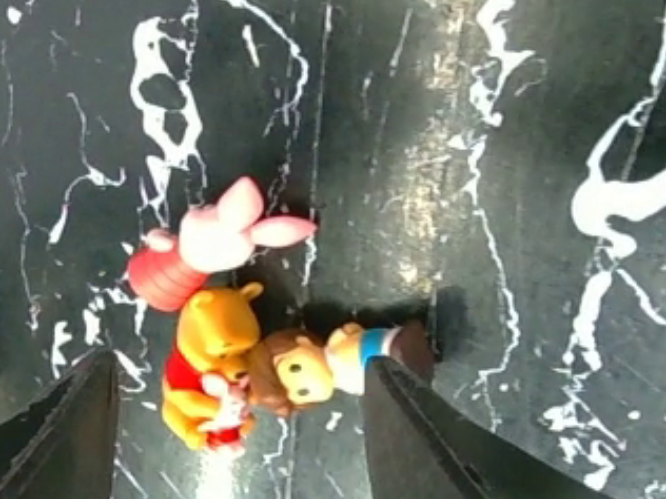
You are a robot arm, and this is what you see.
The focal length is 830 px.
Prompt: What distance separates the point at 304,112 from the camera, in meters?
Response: 0.219

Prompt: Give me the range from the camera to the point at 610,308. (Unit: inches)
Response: 7.8

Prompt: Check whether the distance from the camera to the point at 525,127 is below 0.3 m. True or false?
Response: true

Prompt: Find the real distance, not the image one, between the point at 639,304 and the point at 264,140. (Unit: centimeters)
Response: 10.4

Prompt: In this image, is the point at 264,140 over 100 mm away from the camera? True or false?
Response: true

